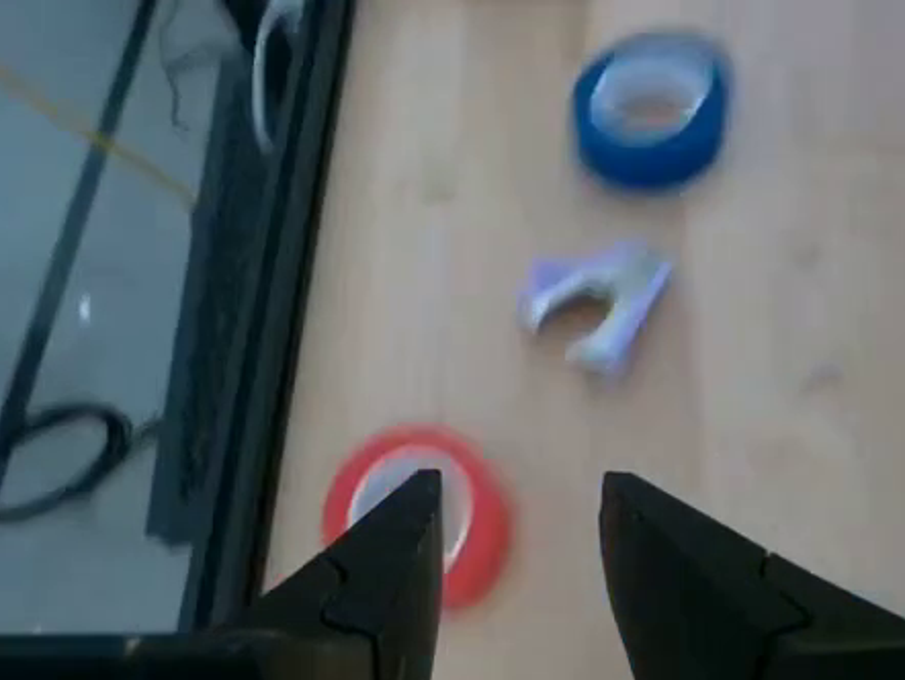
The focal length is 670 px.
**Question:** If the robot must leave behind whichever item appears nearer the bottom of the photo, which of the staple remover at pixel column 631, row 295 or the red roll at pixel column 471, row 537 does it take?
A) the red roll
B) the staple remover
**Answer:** B

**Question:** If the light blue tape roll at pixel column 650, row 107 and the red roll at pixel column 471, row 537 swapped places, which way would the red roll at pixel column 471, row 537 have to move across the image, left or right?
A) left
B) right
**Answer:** B

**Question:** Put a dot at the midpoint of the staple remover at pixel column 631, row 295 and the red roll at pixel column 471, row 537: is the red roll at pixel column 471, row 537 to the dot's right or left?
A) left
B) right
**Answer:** A

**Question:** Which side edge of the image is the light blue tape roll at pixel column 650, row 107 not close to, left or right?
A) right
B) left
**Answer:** B

